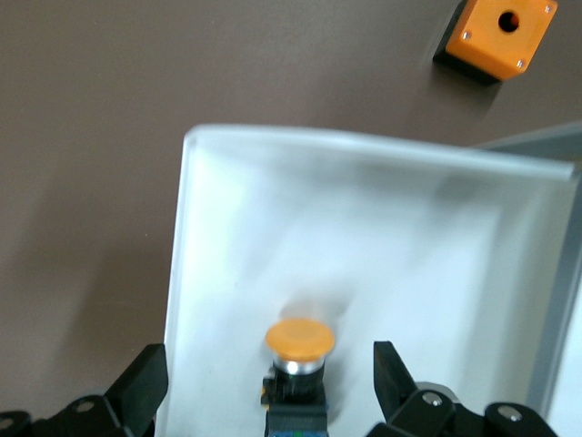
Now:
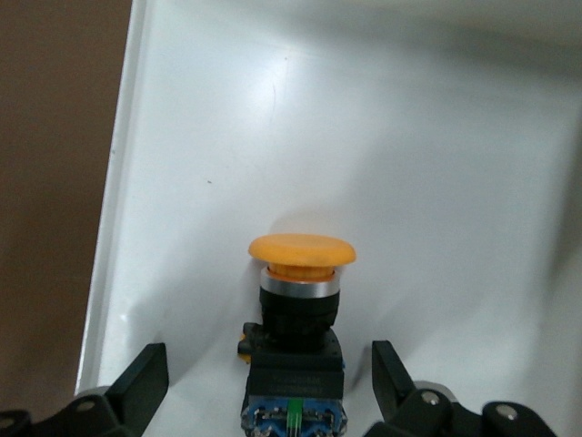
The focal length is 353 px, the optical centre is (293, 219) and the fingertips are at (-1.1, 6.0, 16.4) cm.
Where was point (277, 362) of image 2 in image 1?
[285, 410]
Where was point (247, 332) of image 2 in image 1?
[265, 386]
